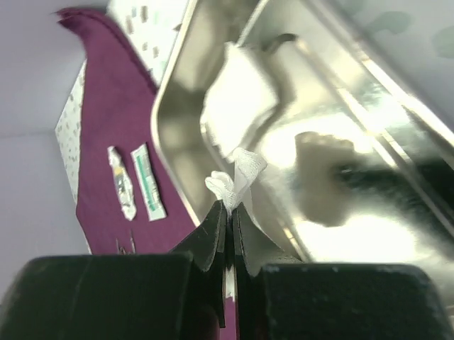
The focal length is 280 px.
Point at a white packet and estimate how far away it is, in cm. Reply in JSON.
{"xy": [149, 188], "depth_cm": 34.5}
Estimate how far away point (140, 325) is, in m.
0.03
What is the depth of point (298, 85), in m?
0.17
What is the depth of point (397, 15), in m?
0.12
